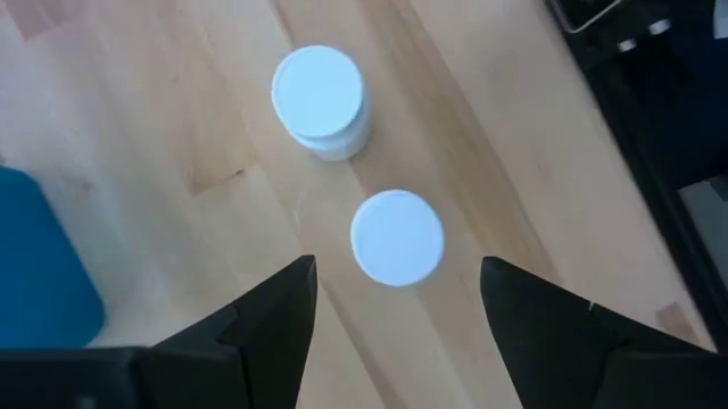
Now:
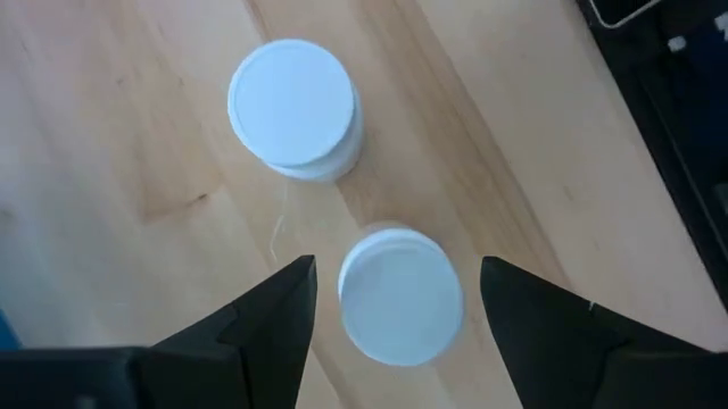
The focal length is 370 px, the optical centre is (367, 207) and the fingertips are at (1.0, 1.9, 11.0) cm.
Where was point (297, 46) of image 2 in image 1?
[322, 51]
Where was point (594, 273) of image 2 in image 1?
[568, 245]
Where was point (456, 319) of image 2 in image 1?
[437, 258]
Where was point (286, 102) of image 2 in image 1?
[313, 92]
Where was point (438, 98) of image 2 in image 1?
[434, 92]
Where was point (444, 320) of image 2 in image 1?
[429, 255]
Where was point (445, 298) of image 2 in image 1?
[430, 243]
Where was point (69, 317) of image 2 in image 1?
[139, 273]
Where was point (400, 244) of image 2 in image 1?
[399, 197]
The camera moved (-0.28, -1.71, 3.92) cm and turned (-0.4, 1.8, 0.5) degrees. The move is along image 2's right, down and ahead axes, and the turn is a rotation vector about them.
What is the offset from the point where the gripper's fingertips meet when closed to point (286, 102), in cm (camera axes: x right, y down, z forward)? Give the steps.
Same point in image 1: (313, 92)
Lens distortion: small
Without the rotation = (313, 92) rotated by (0.4, -1.8, -0.5) degrees = (300, 89)
Parallax in x = 300 - 286 = 14 px
Pixels from centre = 300 - 367 = -67 px
Depth = (focal length × move right - pixels from centre × move ahead) / parallax = (370 × (-0.28) - (-67) × 3.92) / 14 = (-103.6 - (-262.64)) / 14 = 159.04 / 14 = 11.4 cm
Right of the camera = (x - centre x) × depth / focal length = (286 - 367) × 11.4 / 370 = -2.5 cm
Down from the camera = (y - centre y) × depth / focal length = (102 - 207) × 11.4 / 370 = -3.2 cm
Offset = (right, down, depth) - fingertips = (-2.5, -3.2, 11.4) - (1.0, 1.9, 11.0) = (-3.5, -5.1, 0.4) cm
Between the fingers? no
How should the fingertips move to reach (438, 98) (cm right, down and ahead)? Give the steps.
Same point in image 1: (434, 92)
Lens distortion: small
Without the rotation = (434, 92) rotated by (0.4, -1.8, -0.5) degrees = (421, 89)
Parallax in x = 421 - 438 = -17 px
Pixels from centre = 421 - 367 = 54 px
Depth = (focal length × move right - pixels from centre × move ahead) / parallax = (370 × (-0.28) - 54 × 3.92) / (-17) = (-103.6 - 211.68) / (-17) = -315.28 / (-17) = 18.5 cm
Right of the camera = (x - centre x) × depth / focal length = (438 - 367) × 18.5 / 370 = 3.5 cm
Down from the camera = (y - centre y) × depth / focal length = (98 - 207) × 18.5 / 370 = -5.5 cm
Offset = (right, down, depth) - fingertips = (3.5, -5.5, 18.5) - (1.0, 1.9, 11.0) = (2.5, -7.4, 7.5) cm
Between the fingers? no
